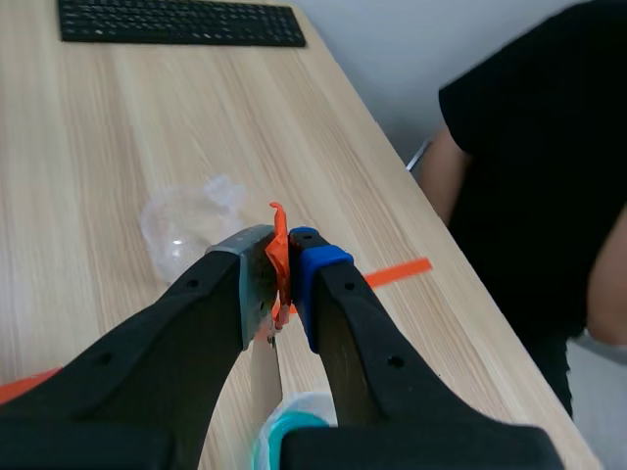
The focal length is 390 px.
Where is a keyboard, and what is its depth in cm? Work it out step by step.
Position in the image: (135, 22)
Edges: (58, 19), (298, 25)
Size in pixels = √((298 − 58)² + (25 − 19)²) = 240 px
Actual size ≈ 41.2 cm
Depth = focal length × actual size ÷ size in pixels = 390 × 41.2 ÷ 240 = 67.0 cm
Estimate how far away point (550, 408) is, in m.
0.469
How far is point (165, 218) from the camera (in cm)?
41.7
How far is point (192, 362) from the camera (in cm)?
8.2
